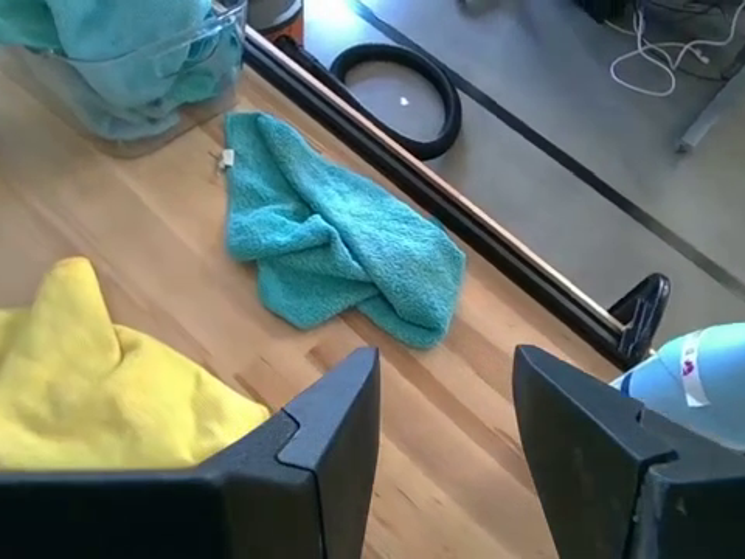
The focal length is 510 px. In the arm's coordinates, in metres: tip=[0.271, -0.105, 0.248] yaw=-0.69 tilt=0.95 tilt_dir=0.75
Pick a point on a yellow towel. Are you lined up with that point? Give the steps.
Yellow towel: pixel (72, 381)
Where the gripper would land if lowered vertically: (348, 526)
Error right in the image ≈ -0.179 m
Error up in the image ≈ 0.070 m
Image right, in the arm's axes = (cos(yaw), sin(yaw)) = (cos(-0.69), sin(-0.69)) = (0.771, -0.637)
Image up, in the arm's axes = (-sin(yaw), cos(yaw)) = (0.637, 0.771)
Move = error right × image right + error up × image up = -0.179 × (0.771, -0.637) + 0.070 × (0.637, 0.771) = (-0.093, 0.168) m
New position = tip + move = (0.271, -0.105) + (-0.093, 0.168) = (0.178, 0.063) m
Distance to move = √((-0.093)² + 0.168²) = 0.192 m
Lined up (within 0.02 m)? 0.192 ≥ 0.02, so no
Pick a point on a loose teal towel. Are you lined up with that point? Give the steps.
Loose teal towel: pixel (343, 247)
Where the gripper would land if lowered vertically: (348, 526)
Error right in the image ≈ -0.020 m
Error up in the image ≈ 0.192 m
Image right, in the arm's axes = (cos(yaw), sin(yaw)) = (cos(-0.69), sin(-0.69)) = (0.771, -0.637)
Image up, in the arm's axes = (-sin(yaw), cos(yaw)) = (0.637, 0.771)
Move = error right × image right + error up × image up = -0.020 × (0.771, -0.637) + 0.192 × (0.637, 0.771) = (0.107, 0.161) m
New position = tip + move = (0.271, -0.105) + (0.107, 0.161) = (0.378, 0.056) m
Distance to move = √(0.107² + 0.161²) = 0.193 m
Lined up (within 0.02 m)? 0.193 ≥ 0.02, so no
